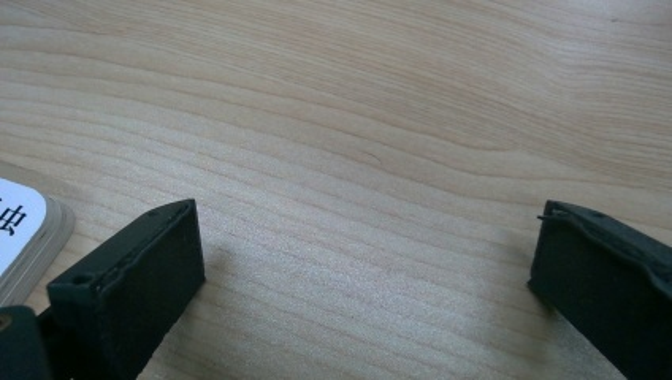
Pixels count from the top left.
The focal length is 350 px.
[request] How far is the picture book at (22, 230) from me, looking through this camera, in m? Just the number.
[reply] 0.090
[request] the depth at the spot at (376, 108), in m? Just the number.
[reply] 0.122
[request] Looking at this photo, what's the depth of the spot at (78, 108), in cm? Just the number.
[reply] 12.3
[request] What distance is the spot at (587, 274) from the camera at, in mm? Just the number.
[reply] 69
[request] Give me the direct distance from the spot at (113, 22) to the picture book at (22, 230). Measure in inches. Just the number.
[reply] 3.8
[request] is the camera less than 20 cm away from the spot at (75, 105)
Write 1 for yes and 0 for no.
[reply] 1
